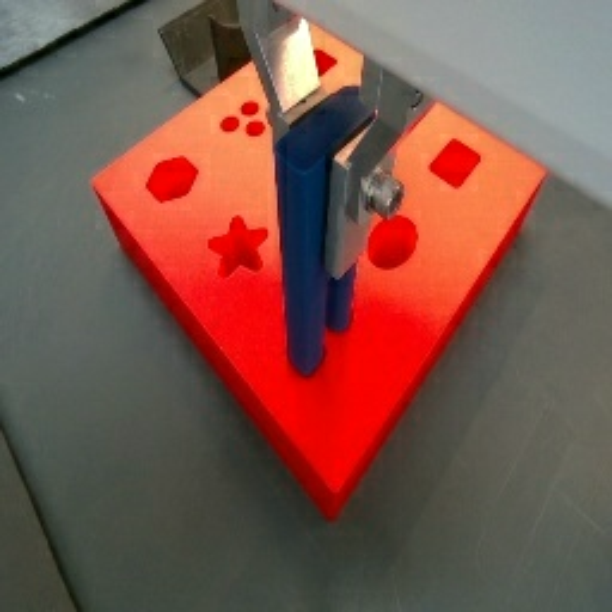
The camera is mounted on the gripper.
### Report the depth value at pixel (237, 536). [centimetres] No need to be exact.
Approximately 20 centimetres.

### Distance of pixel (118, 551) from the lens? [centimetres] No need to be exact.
Close to 20 centimetres.

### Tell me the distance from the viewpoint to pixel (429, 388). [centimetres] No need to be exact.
Estimated at 24 centimetres.

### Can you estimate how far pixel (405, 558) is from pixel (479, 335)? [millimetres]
Roughly 123 millimetres in a straight line.

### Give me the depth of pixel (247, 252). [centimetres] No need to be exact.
Its depth is about 23 centimetres.

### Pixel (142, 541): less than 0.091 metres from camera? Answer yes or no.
no

